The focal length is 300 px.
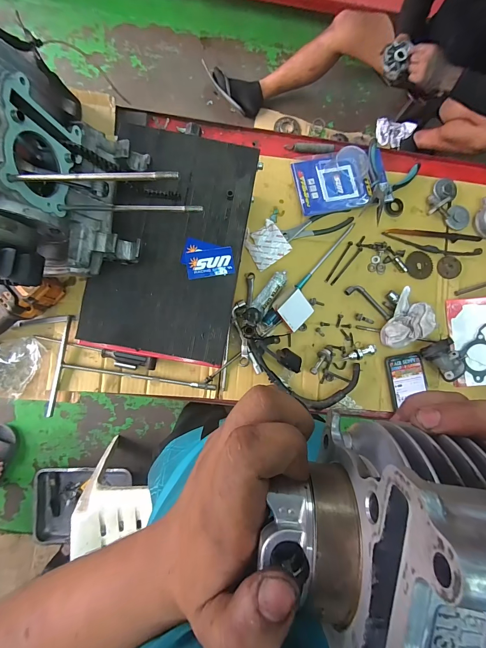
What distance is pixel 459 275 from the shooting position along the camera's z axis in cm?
67.0

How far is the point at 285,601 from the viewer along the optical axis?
10.9cm

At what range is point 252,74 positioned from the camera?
1394 millimetres

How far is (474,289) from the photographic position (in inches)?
26.22

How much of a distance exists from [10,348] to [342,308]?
67.5 cm

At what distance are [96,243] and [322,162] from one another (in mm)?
489

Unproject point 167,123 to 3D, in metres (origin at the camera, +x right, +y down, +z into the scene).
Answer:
(-0.164, -0.438, 0.655)

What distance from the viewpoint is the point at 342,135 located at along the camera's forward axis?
1409 mm

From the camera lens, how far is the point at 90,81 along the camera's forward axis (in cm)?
138.8

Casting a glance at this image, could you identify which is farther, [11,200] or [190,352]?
[190,352]

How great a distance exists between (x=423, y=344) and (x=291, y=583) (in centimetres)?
66.1

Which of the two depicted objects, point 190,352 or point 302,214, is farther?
point 302,214

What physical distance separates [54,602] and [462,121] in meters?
1.586

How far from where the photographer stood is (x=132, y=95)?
1326mm

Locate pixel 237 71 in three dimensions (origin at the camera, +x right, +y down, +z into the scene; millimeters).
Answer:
(-27, -1161, 1379)

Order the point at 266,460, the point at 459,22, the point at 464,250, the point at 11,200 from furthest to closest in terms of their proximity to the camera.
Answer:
the point at 459,22 → the point at 464,250 → the point at 11,200 → the point at 266,460

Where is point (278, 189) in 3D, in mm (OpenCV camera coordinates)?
(76, -292, 651)

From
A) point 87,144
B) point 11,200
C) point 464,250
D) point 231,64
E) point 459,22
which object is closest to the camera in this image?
point 11,200

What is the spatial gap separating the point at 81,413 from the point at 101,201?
3.766 ft

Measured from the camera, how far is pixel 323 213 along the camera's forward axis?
2.138 feet

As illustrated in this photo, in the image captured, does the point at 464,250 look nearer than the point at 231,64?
Yes

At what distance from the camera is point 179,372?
620mm

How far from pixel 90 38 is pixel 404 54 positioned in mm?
1363
